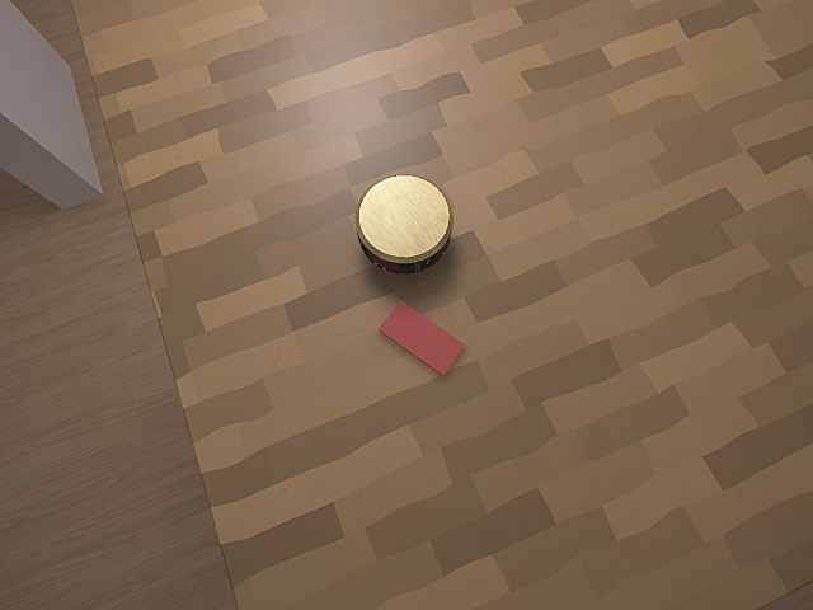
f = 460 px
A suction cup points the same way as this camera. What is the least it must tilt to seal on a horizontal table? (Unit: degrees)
16
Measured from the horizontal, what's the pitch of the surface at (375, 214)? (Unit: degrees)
0
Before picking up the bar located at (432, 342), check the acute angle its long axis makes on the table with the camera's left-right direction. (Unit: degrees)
36
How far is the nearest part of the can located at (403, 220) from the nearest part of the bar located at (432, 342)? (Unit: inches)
0.9
